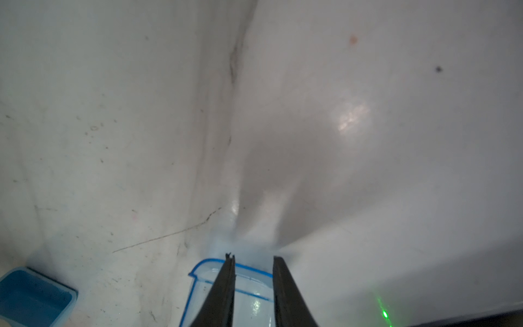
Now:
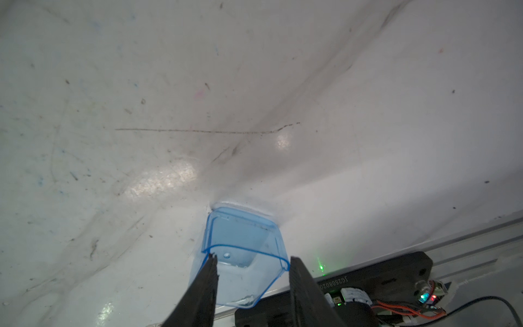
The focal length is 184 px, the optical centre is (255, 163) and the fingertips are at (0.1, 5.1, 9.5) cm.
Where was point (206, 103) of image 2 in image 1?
[142, 221]
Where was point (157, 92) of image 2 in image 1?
[113, 226]
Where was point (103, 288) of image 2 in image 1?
out of view
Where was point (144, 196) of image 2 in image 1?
[155, 285]
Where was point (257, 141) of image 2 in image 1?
[196, 233]
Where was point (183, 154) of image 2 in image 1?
[155, 256]
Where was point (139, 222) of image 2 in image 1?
[164, 300]
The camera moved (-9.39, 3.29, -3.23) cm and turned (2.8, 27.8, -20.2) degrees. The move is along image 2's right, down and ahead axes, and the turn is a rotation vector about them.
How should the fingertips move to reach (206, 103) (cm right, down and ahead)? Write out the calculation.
Same point in image 1: (142, 221)
Lens distortion: small
With the camera's turn undone = (142, 221) rotated by (-2.8, -27.8, 20.2) degrees = (-92, 179)
Shift in x = -92 − 206 = -298 px
Pixels from centre = -92 − 255 = -347 px
Depth = (focal length × move right − pixels from centre × move ahead) / shift = (184 × (-9.39) − (-347) × (-3.23)) / (-298) = (-1727.76 − 1120.81) / (-298) = -2848.57 / (-298) = 9.6 cm
Right of the camera ≈ -2.5 cm
Down from the camera ≈ -2.9 cm
From the fingertips = (right, down, depth) − fingertips = (-2.5, -2.9, 9.6) − (0.1, 5.1, 9.5) = (-2.6, -8.0, 0.1) cm
Between the fingers? no
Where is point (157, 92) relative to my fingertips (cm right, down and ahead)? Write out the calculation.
Same point in image 1: (113, 226)
Lens distortion: small
With the camera's turn undone = (113, 226) rotated by (-2.8, -27.8, 20.2) degrees = (-196, 170)
Shift in x = -196 − 157 = -353 px
Pixels from centre = -196 − 255 = -451 px
Depth = (focal length × move right − pixels from centre × move ahead) / shift = (184 × (-9.39) − (-451) × (-3.23)) / (-353) = (-1727.76 − 1456.73) / (-353) = -3184.49 / (-353) = 9.0 cm
Right of the camera ≈ -4.8 cm
Down from the camera ≈ -3.3 cm
From the fingertips = (right, down, depth) − fingertips = (-4.8, -3.3, 9.0) − (0.1, 5.1, 9.5) = (-4.9, -8.4, -0.5) cm
Between the fingers? no
